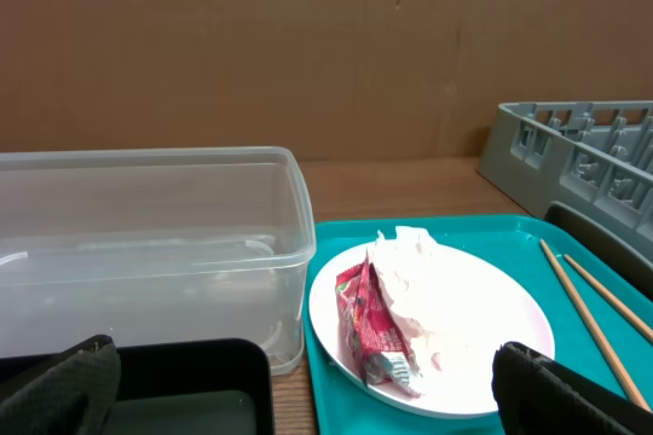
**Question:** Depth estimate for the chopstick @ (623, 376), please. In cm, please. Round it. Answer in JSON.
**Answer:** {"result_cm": 28}

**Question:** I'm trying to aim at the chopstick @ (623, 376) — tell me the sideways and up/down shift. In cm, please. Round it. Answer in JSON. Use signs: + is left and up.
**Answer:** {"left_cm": -23, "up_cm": -15}

